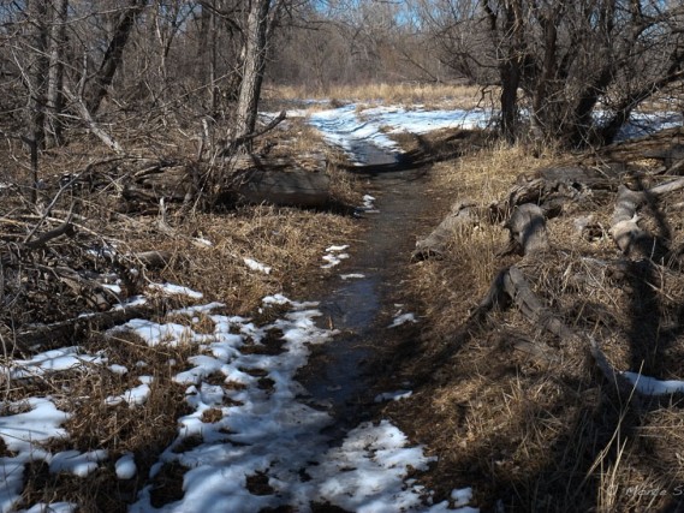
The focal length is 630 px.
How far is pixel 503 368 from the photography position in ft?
13.3

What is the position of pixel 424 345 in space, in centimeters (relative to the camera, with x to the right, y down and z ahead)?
(65, 69, 488)

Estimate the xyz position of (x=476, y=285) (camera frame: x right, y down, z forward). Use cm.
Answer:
(118, 25, 550)

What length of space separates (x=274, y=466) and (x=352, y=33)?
41.4 ft

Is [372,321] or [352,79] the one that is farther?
[352,79]

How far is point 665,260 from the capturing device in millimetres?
4782

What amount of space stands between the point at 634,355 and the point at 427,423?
4.36 ft

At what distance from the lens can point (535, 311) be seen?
435 centimetres

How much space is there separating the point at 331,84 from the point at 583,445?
36541 mm

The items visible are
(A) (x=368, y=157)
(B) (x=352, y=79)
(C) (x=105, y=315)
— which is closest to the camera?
(C) (x=105, y=315)

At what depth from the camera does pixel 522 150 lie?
10.5m

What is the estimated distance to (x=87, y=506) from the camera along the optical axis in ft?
9.78

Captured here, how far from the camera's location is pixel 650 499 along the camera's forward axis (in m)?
2.69

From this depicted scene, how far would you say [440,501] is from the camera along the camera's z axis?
3066 mm

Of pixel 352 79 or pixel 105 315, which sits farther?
pixel 352 79

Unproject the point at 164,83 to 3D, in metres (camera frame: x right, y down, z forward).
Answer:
(-2.41, -2.35, 8.60)

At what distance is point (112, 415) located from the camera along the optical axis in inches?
147

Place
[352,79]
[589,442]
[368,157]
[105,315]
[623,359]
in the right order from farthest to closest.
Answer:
1. [352,79]
2. [368,157]
3. [105,315]
4. [623,359]
5. [589,442]

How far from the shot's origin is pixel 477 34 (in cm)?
1176

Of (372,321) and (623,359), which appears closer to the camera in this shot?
(623,359)

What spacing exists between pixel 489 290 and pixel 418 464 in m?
1.89

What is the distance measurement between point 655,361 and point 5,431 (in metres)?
3.72

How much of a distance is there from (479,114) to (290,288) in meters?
13.6
